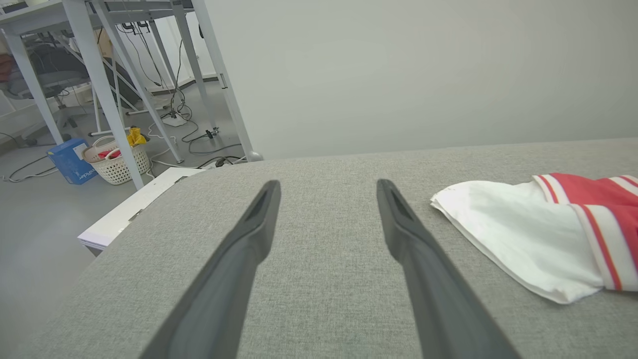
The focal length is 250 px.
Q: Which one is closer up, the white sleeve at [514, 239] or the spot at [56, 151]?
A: the white sleeve at [514, 239]
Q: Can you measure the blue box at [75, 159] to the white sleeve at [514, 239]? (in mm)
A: 1691 mm
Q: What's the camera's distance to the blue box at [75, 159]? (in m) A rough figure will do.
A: 1.17 m
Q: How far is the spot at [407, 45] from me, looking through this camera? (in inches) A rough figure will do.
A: 18 in
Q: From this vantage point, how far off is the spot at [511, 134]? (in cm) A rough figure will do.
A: 52 cm
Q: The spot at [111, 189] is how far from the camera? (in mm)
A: 1134 mm
